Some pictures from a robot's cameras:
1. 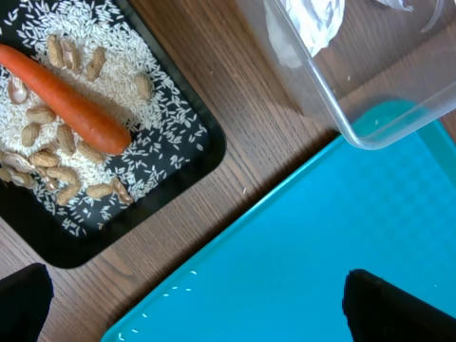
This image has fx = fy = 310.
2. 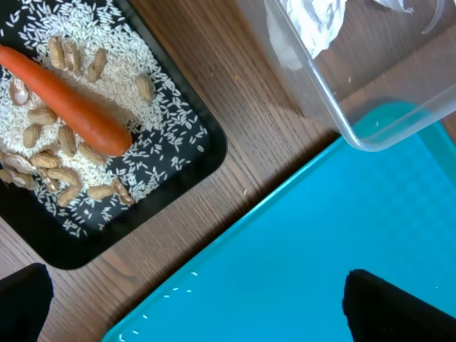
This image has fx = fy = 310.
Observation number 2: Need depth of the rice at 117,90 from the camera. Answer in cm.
26
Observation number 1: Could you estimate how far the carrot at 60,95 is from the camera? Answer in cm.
24
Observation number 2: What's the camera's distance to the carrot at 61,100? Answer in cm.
25
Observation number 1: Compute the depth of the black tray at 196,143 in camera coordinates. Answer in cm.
28
